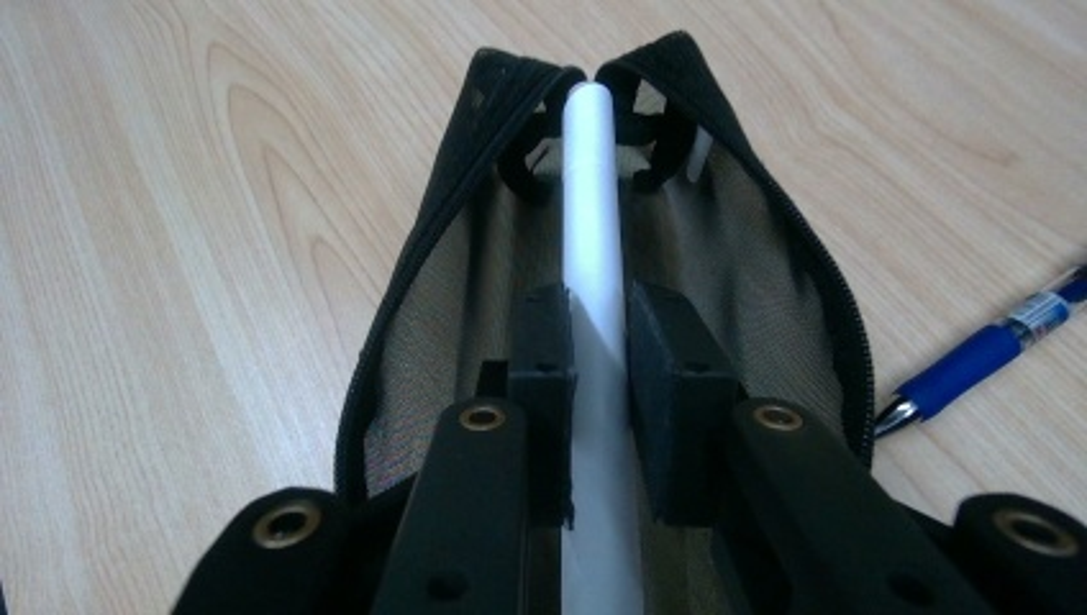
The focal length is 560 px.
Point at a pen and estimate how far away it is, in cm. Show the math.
Location: (1013, 334)
Endpoints: (971, 336), (994, 369)
Span in pixels = √((994 − 971)² + (369 − 336)²) = 40 px
Physical span ≈ 1.1 cm
Distance = focal length × physical span ÷ span in pixels = 560 × 1.1 ÷ 40 = 15.4 cm
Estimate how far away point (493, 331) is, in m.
0.183
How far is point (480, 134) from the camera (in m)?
0.128
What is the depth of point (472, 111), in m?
0.136
